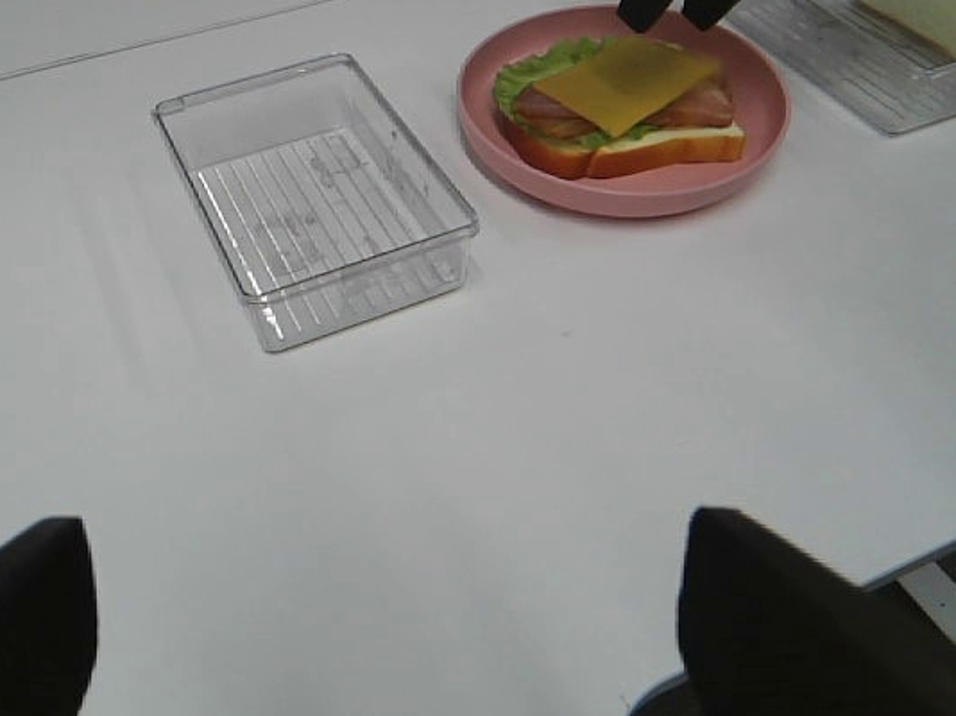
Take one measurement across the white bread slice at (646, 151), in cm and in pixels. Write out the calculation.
Physical span ≈ 9.6 cm
Endpoints: (591, 159), (743, 138)
Apparent span = √((743 − 591)² + (159 − 138)²) = 153 px
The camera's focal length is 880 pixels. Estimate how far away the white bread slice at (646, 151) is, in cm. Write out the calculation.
Depth = focal length × physical span ÷ apparent span = 880 × 9.6 ÷ 153 = 55.2 cm
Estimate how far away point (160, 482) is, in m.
0.426
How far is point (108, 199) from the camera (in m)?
0.568
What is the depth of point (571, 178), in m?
0.554
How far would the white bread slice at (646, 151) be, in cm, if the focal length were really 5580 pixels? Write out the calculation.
Depth = focal length × physical span ÷ apparent span = 5580 × 9.6 ÷ 153 = 350.1 cm
